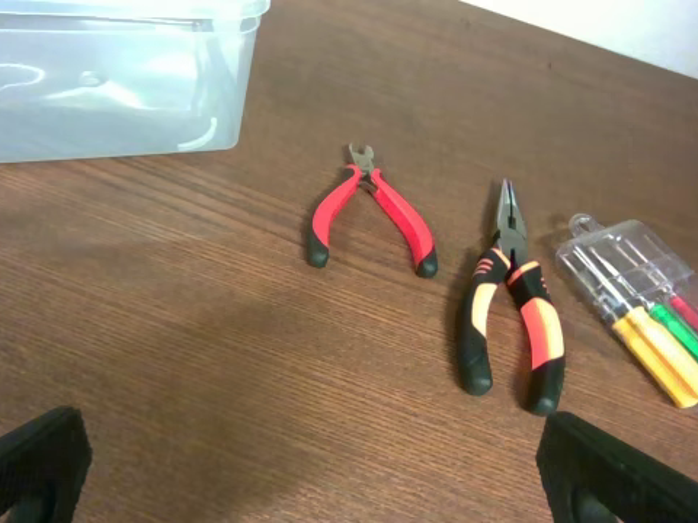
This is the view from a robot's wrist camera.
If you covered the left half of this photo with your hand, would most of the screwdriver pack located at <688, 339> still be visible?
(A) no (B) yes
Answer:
B
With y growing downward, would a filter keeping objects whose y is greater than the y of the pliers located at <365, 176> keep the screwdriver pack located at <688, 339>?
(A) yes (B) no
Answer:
A
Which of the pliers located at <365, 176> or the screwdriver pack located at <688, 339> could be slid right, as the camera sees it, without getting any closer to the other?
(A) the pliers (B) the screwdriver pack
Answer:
B
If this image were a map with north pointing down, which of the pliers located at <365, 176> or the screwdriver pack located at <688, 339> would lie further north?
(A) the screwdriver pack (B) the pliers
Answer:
A
